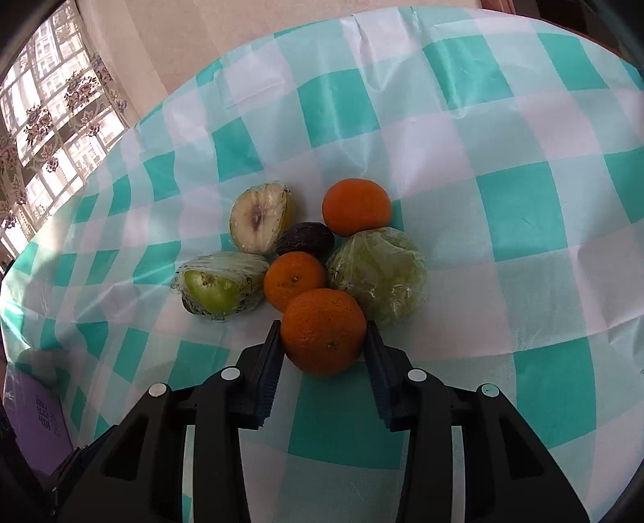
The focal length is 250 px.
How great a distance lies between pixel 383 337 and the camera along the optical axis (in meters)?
0.130

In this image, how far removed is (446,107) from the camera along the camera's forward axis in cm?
13.8

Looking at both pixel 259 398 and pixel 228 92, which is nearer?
pixel 259 398

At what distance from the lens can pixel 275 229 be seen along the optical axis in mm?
183

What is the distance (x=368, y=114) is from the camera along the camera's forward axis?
162 millimetres

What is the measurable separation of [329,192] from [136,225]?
271 mm

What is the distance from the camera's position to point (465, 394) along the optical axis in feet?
0.232

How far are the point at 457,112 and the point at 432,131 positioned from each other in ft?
0.087

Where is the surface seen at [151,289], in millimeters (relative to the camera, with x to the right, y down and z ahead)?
(-194, 26, 230)

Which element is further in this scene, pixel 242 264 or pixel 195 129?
pixel 195 129

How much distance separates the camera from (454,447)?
8.0 cm

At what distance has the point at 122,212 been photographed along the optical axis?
0.265 m

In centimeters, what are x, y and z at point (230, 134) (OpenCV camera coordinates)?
(-8.9, -12.6, 20.1)

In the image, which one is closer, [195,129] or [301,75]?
[301,75]

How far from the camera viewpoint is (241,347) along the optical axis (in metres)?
0.156

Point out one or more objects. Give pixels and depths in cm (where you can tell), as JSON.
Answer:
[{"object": "wrapped green apple", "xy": [219, 286], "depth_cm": 13.8}, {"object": "window", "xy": [48, 105]}, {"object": "wrapped cut half fruit", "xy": [260, 219], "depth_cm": 19.0}, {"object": "purple box", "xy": [36, 419]}, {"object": "dark fruit", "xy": [304, 239], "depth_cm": 15.7}, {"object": "checked tablecloth", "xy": [523, 209], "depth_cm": 11.6}]

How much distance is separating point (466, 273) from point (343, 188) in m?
0.093

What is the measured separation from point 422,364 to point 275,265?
0.325ft
